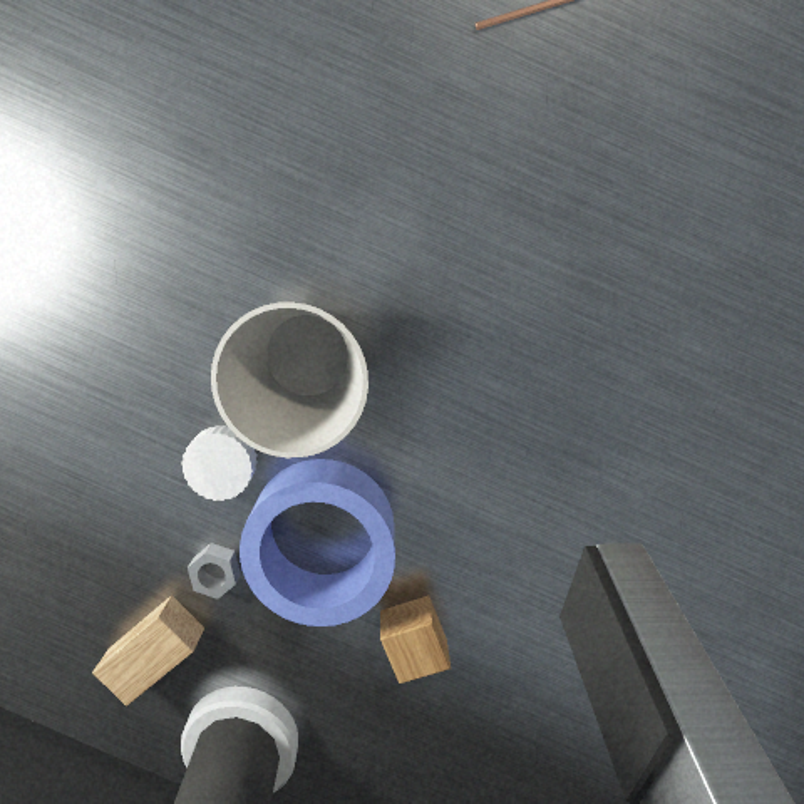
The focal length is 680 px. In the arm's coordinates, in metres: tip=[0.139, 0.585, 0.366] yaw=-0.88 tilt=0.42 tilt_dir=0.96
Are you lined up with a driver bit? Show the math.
Driver bit: at (520, 14)
Where the gripper would land: (346, 338)
Error right in the image ~ 0.098 m
Error up in the image ~ 0.186 m
Image right, in the arm's axes = (cos(yaw), sin(yaw)) = (cos(-0.88), sin(-0.88)) = (0.637, -0.771)
Image up, in the arm's axes = (-sin(yaw), cos(yaw)) = (0.771, 0.637)
Move = error right * image right + error up * image up = 0.098 * (0.637, -0.771) + 0.186 * (0.771, 0.637) = (0.206, 0.043) m
Target = tip + move = (0.139, 0.585) + (0.206, 0.043) = (0.345, 0.628) m
Length of the move = sqrt(0.206**2 + 0.043**2) = 0.210 m
Lined up (within 0.02 m)? 0.210 >= 0.02, so no
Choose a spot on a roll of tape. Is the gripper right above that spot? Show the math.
Roll of tape: at (302, 585)
Where the gripper would land: (346, 338)
Error right in the image ~ -0.033 m
Error up in the image ~ -0.181 m
Image right, in the arm's axes = (cos(yaw), sin(yaw)) = (cos(-0.88), sin(-0.88)) = (0.637, -0.771)
Image up, in the arm's axes = (-sin(yaw), cos(yaw)) = (0.771, 0.637)
Move = error right * image right + error up * image up = -0.033 * (0.637, -0.771) + (-0.181) * (0.771, 0.637) = (-0.161, -0.090) m
Target = tip + move = (0.139, 0.585) + (-0.161, -0.090) = (-0.022, 0.495) m
Length of the move = sqrt((-0.161)**2 + (-0.090)**2) = 0.184 m
Lined up (within 0.02 m)? 0.184 >= 0.02, so no
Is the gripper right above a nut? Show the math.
Nut: at (208, 582)
Where the gripper would land: (346, 338)
Error right in the image ~ -0.104 m
Error up in the image ~ -0.189 m
Image right, in the arm's axes = (cos(yaw), sin(yaw)) = (cos(-0.88), sin(-0.88)) = (0.637, -0.771)
Image up, in the arm's axes = (-sin(yaw), cos(yaw)) = (0.771, 0.637)
Move = error right * image right + error up * image up = -0.104 * (0.637, -0.771) + (-0.189) * (0.771, 0.637) = (-0.212, -0.040) m
Target = tip + move = (0.139, 0.585) + (-0.212, -0.040) = (-0.073, 0.545) m
Length of the move = sqrt((-0.212)**2 + (-0.040)**2) = 0.216 m
Lined up (within 0.02 m)? 0.216 >= 0.02, so no
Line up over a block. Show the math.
Block: at (414, 640)
Where the gripper would land: (346, 338)
Error right in the image ~ 0.046 m
Error up in the image ~ -0.211 m
Image right, in the arm's axes = (cos(yaw), sin(yaw)) = (cos(-0.88), sin(-0.88)) = (0.637, -0.771)
Image up, in the arm's axes = (-sin(yaw), cos(yaw)) = (0.771, 0.637)
Move = error right * image right + error up * image up = 0.046 * (0.637, -0.771) + (-0.211) * (0.771, 0.637) = (-0.133, -0.170) m
Target = tip + move = (0.139, 0.585) + (-0.133, -0.170) = (0.006, 0.415) m
Length of the move = sqrt((-0.133)**2 + (-0.170)**2) = 0.216 m
Already lined up (within 0.02 m)? 0.216 >= 0.02, so no
